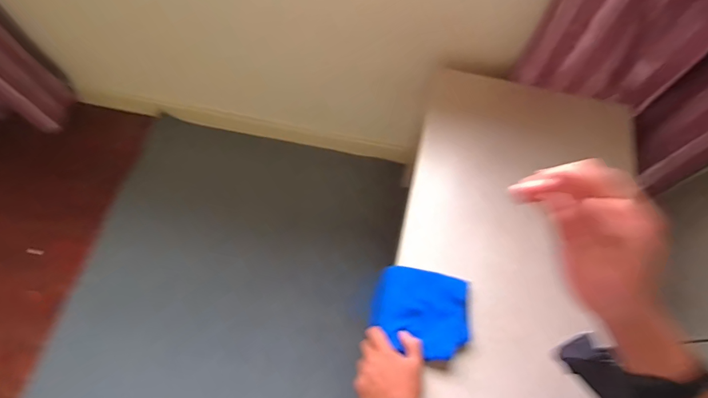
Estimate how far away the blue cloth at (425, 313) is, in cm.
64.9
